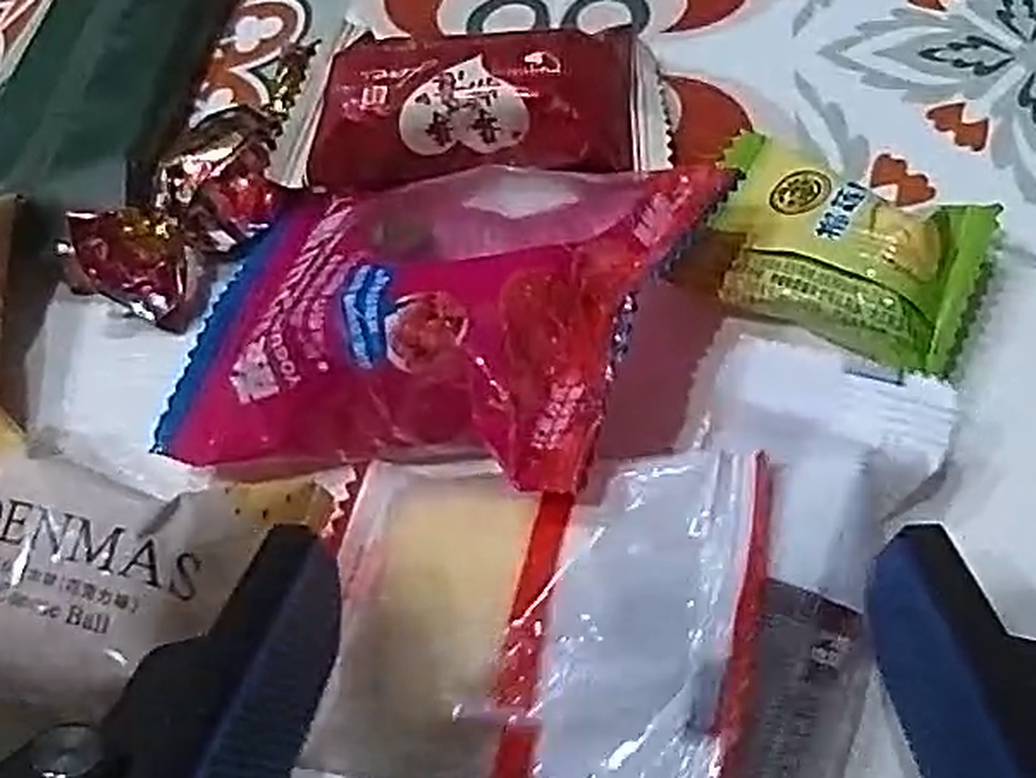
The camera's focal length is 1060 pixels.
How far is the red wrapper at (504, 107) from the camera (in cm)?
18.3
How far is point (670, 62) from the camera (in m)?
0.194
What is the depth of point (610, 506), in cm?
12.2
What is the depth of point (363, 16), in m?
0.214
